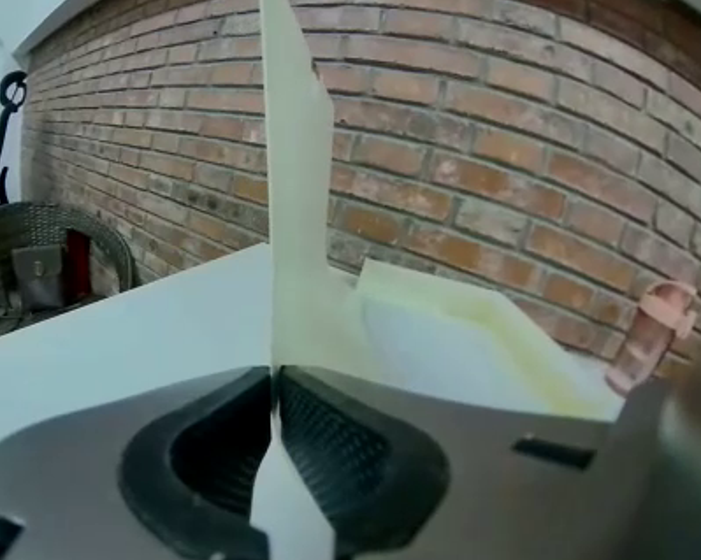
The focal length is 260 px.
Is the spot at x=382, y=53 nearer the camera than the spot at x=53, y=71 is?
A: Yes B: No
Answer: A
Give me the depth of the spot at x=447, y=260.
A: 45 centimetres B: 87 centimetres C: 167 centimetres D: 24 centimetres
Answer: A
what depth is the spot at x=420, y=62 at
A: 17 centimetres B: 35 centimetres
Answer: B
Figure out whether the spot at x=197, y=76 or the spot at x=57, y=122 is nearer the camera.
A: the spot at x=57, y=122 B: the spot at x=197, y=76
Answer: B
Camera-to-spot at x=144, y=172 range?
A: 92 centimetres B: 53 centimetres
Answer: B
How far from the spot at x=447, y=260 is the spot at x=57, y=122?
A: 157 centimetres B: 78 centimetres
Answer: A
